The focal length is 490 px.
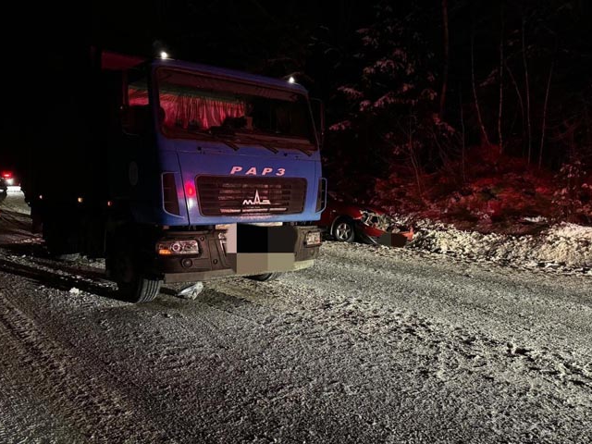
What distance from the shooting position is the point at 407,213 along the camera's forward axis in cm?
1465

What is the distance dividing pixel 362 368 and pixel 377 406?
0.64 m

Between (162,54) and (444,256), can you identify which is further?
(444,256)

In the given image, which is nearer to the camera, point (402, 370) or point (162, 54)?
point (402, 370)

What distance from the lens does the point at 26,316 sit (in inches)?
218

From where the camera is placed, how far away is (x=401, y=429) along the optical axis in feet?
10.6

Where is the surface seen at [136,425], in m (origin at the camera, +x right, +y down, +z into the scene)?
(-1.06, 1.36, 3.27)

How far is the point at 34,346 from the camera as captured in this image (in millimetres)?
4653

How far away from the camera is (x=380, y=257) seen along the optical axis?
9.43 m

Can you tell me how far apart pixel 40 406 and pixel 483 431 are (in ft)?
10.1

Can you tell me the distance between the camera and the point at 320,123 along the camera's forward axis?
6.98 m

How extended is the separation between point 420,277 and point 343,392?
14.1 feet

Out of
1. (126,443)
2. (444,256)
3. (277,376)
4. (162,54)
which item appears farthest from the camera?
(444,256)

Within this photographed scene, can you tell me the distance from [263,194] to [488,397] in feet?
11.1

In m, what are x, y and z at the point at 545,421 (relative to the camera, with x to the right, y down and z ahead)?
(1.68, 1.35, 3.34)

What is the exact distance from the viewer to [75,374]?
4057 mm

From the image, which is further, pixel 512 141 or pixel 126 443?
pixel 512 141

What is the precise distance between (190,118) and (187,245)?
1.52 meters

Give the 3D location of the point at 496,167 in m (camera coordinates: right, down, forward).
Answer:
(5.77, -1.56, 14.22)

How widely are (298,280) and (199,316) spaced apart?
2155mm

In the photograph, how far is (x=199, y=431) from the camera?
3.20 meters

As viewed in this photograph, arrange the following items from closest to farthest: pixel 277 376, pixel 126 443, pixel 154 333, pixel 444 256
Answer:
1. pixel 126 443
2. pixel 277 376
3. pixel 154 333
4. pixel 444 256

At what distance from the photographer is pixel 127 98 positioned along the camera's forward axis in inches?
214
